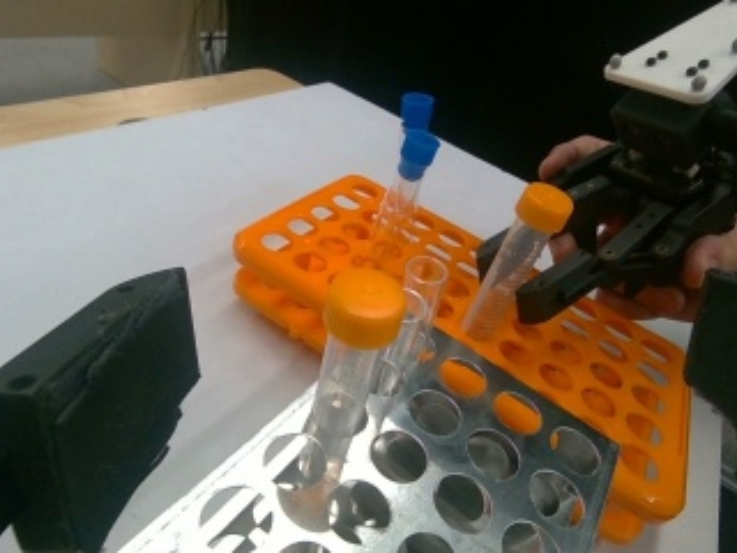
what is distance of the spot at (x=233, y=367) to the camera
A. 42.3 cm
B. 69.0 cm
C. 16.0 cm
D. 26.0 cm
D
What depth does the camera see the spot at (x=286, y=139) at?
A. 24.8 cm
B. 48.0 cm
B
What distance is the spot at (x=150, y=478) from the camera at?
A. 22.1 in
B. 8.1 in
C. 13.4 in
B
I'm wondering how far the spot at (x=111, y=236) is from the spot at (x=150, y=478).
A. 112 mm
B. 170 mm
B
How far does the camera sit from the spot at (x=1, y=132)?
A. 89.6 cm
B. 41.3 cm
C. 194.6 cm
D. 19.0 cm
B
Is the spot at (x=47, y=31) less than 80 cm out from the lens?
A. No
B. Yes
A
